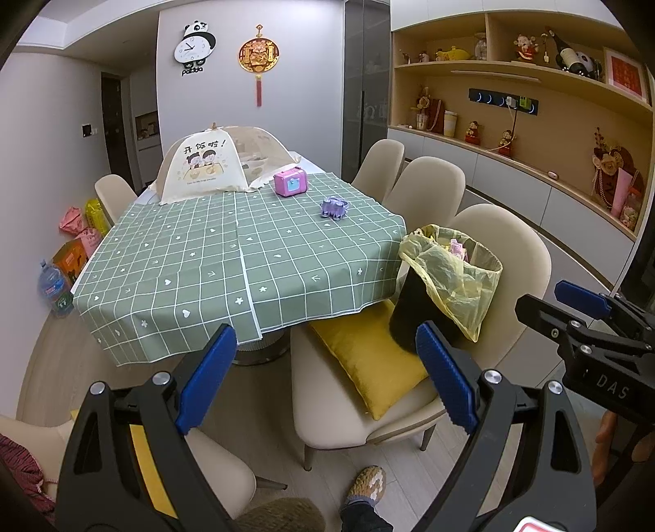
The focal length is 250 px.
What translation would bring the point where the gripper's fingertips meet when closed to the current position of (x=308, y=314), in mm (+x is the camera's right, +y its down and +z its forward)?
(-30, 65, 329)

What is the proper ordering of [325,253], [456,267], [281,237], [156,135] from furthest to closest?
1. [156,135]
2. [281,237]
3. [325,253]
4. [456,267]

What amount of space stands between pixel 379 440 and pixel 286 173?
0.81m

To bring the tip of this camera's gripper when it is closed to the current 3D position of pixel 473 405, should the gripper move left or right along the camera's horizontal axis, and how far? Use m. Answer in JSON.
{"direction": "right", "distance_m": 0.051}

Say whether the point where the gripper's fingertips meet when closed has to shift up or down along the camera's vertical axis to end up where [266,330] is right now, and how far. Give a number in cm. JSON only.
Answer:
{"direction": "down", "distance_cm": 8.7}

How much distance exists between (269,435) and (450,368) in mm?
1040

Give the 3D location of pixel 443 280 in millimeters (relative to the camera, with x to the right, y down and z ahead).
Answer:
(214, 36, 416)

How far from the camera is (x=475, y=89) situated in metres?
1.03

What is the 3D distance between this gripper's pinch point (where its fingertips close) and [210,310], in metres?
0.32

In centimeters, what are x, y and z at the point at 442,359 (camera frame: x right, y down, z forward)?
(4.8, 4.1, 8.9)

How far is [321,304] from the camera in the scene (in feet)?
1.52

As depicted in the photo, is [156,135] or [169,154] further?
[156,135]

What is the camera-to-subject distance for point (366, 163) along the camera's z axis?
5.023 ft

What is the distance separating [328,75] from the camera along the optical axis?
194.2 cm

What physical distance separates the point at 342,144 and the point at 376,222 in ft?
6.78

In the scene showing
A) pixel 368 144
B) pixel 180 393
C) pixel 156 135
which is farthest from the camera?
pixel 156 135

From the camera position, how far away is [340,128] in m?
2.30

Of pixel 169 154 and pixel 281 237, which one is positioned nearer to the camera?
pixel 281 237

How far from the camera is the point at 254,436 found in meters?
0.81

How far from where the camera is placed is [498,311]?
444 millimetres

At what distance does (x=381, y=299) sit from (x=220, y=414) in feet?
2.89

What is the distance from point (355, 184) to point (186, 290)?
1428 mm

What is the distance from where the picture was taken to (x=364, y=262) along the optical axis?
516mm

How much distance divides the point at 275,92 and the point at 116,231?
77.63 inches

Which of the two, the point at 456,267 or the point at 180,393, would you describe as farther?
the point at 456,267

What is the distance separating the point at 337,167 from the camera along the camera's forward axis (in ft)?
8.30

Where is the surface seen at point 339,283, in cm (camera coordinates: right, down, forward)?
(2.7, 4.3, 47.8)
